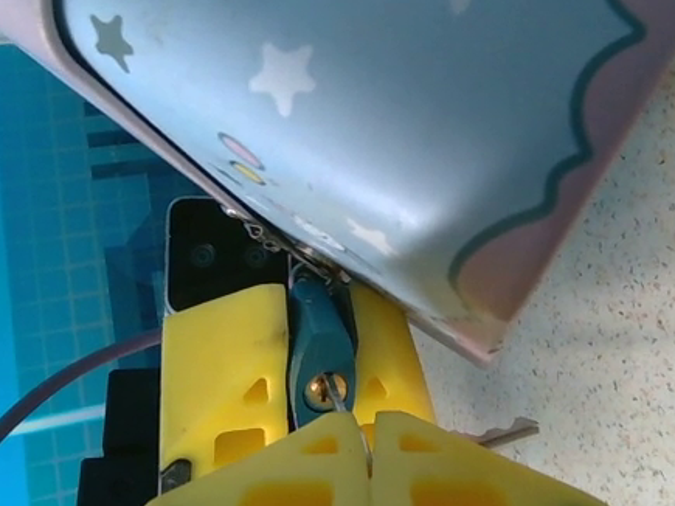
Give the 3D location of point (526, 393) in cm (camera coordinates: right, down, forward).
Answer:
(11.0, 8.1, 35.3)

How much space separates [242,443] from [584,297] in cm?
20.6

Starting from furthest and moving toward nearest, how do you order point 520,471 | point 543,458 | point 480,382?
point 480,382 → point 543,458 → point 520,471

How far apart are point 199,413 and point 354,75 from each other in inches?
3.38

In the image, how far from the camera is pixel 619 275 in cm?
25.1

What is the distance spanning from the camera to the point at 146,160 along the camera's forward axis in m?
0.788

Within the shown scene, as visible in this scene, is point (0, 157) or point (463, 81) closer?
point (463, 81)

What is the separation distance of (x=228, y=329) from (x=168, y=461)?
28 mm

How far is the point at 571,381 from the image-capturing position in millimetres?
303

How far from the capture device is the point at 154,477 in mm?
170

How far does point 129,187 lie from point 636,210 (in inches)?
26.33

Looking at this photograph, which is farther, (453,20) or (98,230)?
(98,230)

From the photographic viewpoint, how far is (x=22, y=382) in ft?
2.358

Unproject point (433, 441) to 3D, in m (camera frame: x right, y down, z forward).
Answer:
(0.013, 0.025, 0.081)

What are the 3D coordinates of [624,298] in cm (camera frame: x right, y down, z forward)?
(12.0, 1.9, 25.1)

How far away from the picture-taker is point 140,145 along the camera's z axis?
0.790m

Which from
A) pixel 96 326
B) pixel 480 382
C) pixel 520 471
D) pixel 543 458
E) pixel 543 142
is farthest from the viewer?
pixel 96 326

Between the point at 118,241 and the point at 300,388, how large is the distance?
0.704 metres

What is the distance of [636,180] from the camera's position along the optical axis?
23.1 cm

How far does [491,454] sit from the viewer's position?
0.251 ft

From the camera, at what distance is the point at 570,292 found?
29.1cm

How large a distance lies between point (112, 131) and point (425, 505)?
796 mm

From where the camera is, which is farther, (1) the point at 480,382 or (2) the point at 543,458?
(1) the point at 480,382
